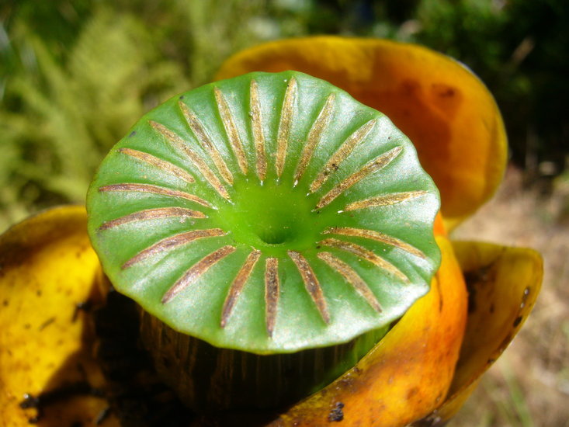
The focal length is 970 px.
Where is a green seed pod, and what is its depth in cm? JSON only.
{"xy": [264, 236], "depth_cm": 7.2}
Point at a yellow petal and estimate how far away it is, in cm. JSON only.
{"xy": [410, 104], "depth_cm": 9.2}
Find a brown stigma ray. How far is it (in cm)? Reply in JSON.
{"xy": [154, 192], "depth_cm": 7.1}
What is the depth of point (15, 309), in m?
0.087
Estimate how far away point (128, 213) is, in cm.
7.0
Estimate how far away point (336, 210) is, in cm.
7.2
